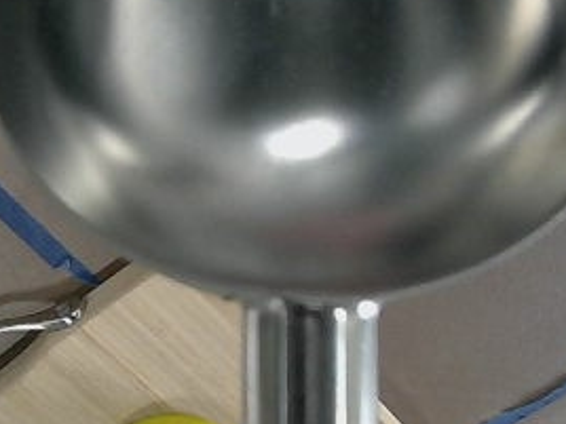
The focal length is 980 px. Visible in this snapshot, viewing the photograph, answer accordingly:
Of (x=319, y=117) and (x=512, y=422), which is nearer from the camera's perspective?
(x=319, y=117)

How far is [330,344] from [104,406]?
313 millimetres

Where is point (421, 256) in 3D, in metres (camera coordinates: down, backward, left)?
(0.005, -0.119, -0.017)

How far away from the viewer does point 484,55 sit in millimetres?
120

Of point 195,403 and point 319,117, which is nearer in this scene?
point 319,117

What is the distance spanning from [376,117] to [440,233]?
1.7 cm

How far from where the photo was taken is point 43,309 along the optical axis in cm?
39.2

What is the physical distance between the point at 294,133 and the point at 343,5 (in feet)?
0.052

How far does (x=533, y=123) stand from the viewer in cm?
12.5

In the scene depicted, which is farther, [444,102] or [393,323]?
[393,323]

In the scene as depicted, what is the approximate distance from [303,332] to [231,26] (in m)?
0.036

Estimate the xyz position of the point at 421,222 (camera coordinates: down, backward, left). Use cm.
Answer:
(0.1, -11.8, -1.6)

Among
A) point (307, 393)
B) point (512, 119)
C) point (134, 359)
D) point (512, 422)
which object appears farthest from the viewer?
point (512, 422)

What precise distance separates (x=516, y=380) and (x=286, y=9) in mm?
364

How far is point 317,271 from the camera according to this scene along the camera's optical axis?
11.2 cm

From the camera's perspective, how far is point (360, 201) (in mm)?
114

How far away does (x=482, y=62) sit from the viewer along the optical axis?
0.394 ft

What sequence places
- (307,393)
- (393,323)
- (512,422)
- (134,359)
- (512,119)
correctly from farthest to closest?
(512,422), (393,323), (134,359), (512,119), (307,393)

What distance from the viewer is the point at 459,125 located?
119mm

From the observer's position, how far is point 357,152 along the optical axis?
11.4 cm

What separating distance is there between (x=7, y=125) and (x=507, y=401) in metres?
0.367

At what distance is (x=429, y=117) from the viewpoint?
0.117 meters

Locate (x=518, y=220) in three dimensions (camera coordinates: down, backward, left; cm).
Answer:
(0.1, -12.7, -3.0)
